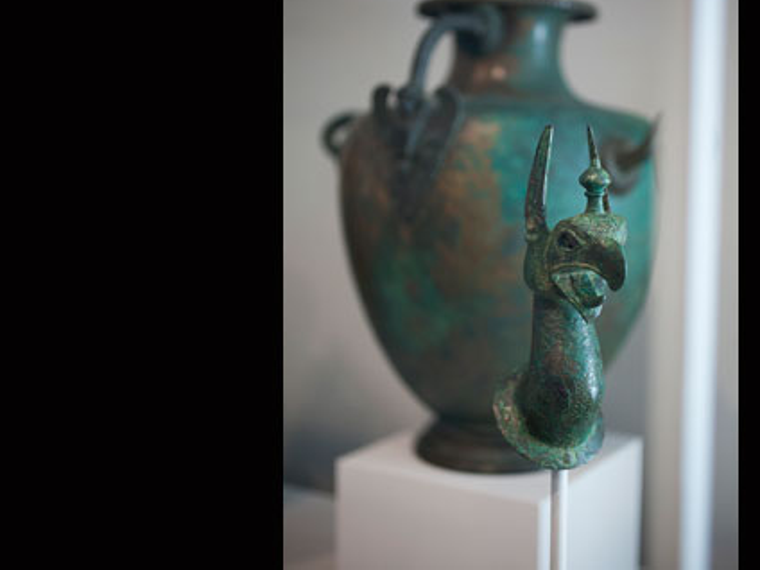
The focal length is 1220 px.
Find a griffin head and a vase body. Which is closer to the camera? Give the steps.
Griffin head: pixel (574, 237), depth: about 82.5 cm
Vase body: pixel (479, 223), depth: about 108.7 cm
Compare the depths: 82.5 < 108.7
Closer to the camera: griffin head
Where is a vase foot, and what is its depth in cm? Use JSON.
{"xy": [470, 449], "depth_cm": 116.9}
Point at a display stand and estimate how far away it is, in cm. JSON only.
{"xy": [483, 511], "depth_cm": 110.9}
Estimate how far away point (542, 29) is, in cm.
118.0
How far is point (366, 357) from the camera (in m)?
1.559
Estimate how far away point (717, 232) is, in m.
1.159
